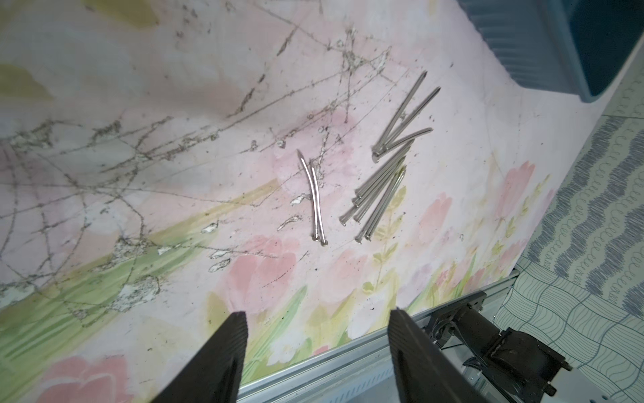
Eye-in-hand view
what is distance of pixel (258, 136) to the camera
~5.6 inches.
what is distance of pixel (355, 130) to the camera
~6.9 inches.
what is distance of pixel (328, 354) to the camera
~11.1 inches.
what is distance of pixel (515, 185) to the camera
~14.9 inches.
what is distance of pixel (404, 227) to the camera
~10.3 inches.
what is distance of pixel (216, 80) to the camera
~4.7 inches.
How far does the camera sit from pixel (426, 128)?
~8.5 inches.
